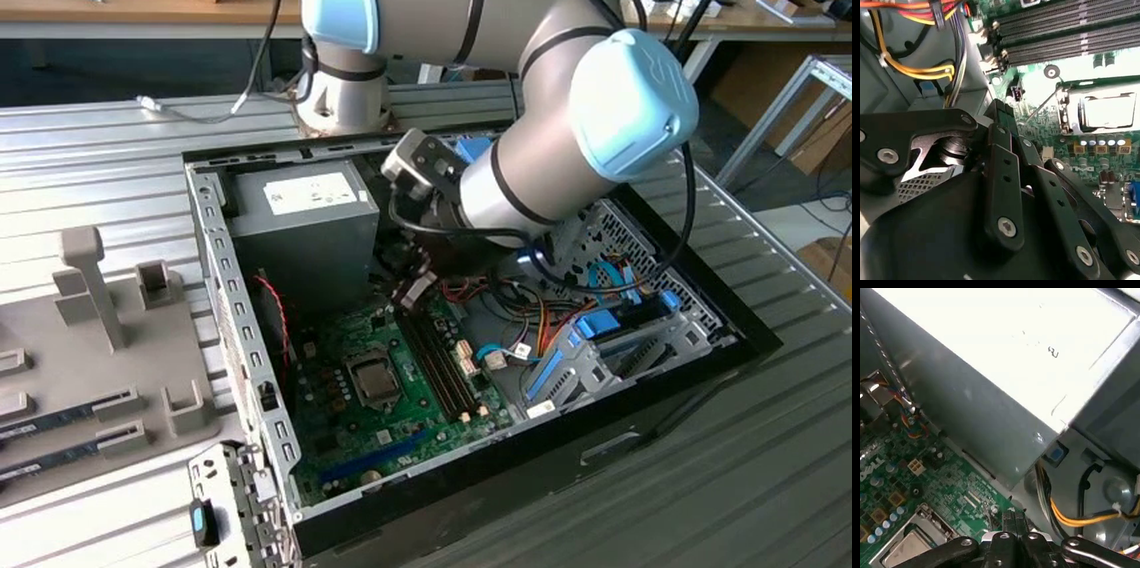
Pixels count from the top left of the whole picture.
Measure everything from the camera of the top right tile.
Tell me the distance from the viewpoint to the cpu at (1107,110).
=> 0.181 m
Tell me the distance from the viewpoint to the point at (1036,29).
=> 0.147 m
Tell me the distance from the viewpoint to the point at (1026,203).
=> 0.093 m
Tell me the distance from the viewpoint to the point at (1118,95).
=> 0.172 m
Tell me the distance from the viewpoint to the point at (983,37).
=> 0.145 m
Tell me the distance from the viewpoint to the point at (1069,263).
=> 0.065 m
